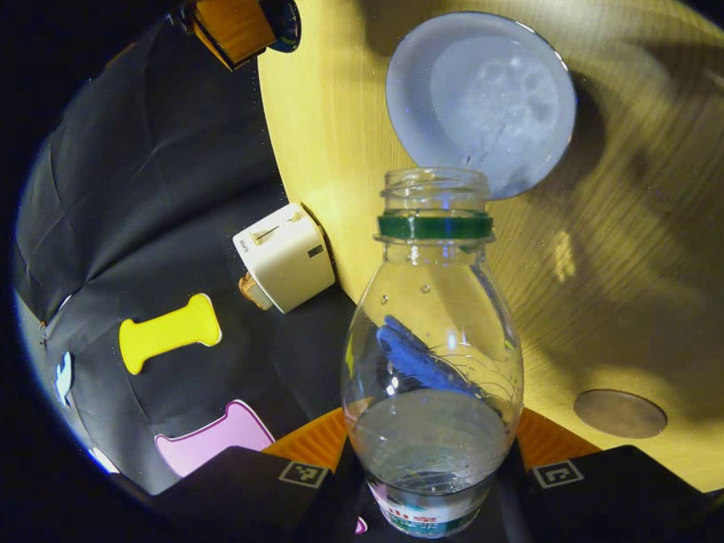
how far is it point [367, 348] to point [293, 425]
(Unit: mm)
429 millimeters
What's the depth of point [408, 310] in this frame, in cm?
7.5 centimeters
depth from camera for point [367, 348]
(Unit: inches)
3.2 inches
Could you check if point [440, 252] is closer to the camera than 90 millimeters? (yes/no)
Yes
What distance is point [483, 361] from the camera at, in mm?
70 millimeters
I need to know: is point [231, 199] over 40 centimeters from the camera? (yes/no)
Yes
